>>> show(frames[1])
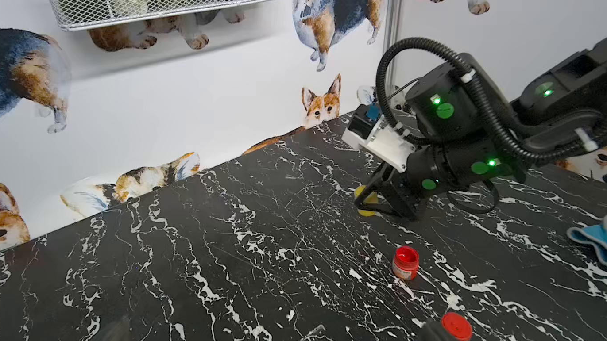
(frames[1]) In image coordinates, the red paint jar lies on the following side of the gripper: right.
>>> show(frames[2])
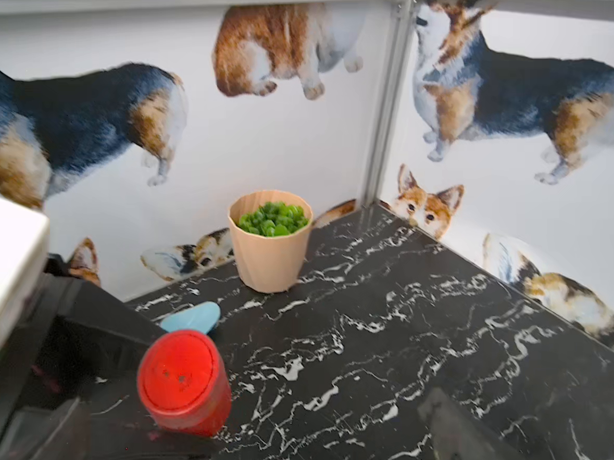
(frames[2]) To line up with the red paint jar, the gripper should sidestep left.
